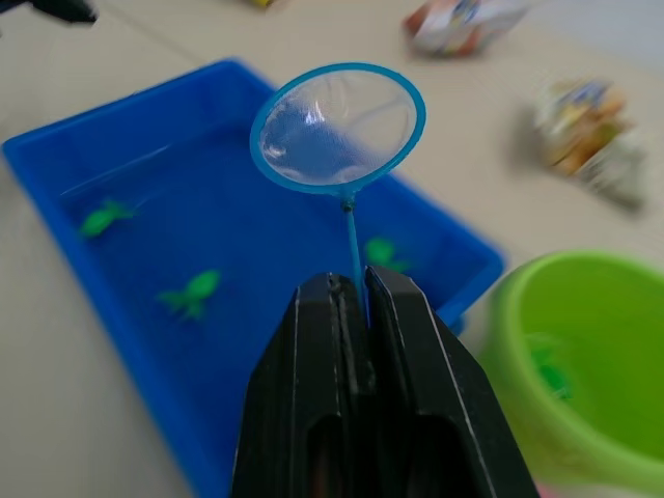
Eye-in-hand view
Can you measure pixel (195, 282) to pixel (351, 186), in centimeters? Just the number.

15.3

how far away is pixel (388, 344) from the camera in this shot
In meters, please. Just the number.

0.066

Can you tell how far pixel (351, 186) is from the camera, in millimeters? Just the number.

171

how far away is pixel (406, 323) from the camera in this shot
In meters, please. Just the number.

0.067

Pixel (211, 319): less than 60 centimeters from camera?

Yes.

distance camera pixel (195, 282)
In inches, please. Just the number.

10.9

